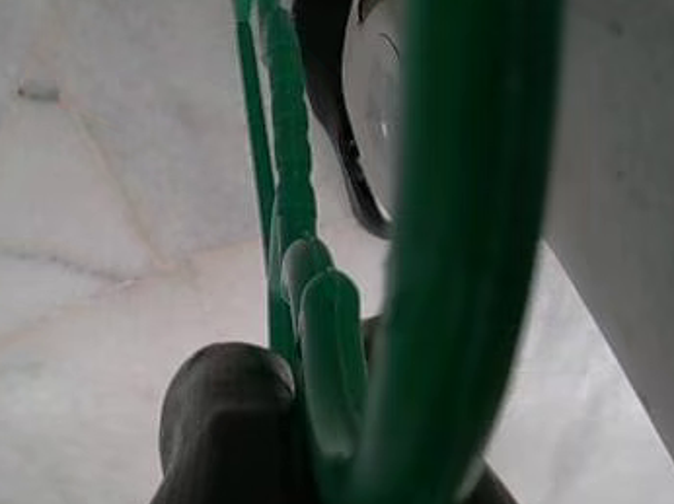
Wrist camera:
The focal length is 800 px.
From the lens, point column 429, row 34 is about 0.069 meters away.
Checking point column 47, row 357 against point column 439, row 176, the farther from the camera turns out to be point column 47, row 357.
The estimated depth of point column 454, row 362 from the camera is 0.070 meters.
